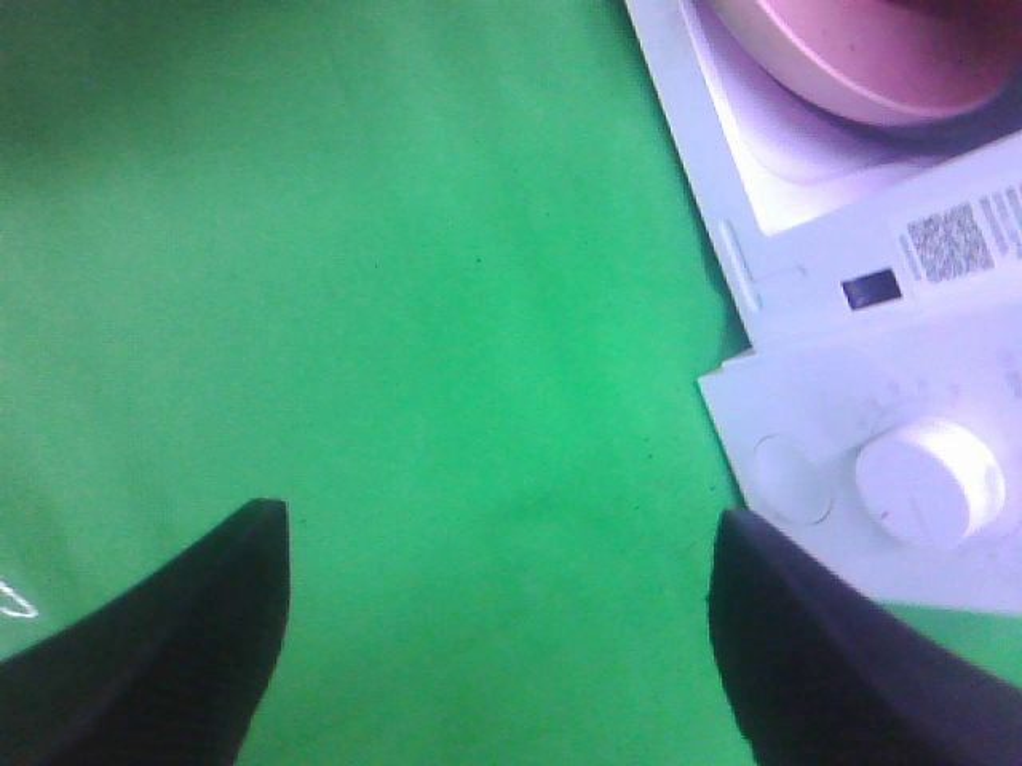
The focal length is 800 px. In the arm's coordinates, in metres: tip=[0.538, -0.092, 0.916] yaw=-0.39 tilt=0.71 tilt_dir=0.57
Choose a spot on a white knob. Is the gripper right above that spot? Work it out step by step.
White knob: at (930, 479)
Going straight down, the gripper lands at: (277, 535)
Gap right in the image ≈ 0.155 m
Gap up in the image ≈ 0.016 m
Image right, in the arm's axes = (cos(yaw), sin(yaw)) = (cos(-0.39), sin(-0.39)) = (0.925, -0.380)
Image up, in the arm's axes = (-sin(yaw), cos(yaw)) = (0.380, 0.925)
Move = gap right · image right + gap up · image up = 0.155 · (0.925, -0.380) + 0.016 · (0.380, 0.925) = (0.149, -0.044) m
New position = tip + move = (0.538, -0.092) + (0.149, -0.044) = (0.687, -0.136) m
Distance to move = √(0.149² + (-0.044)²) = 0.155 m
Lined up (within 0.02 m)? 0.155 ≥ 0.02, so no
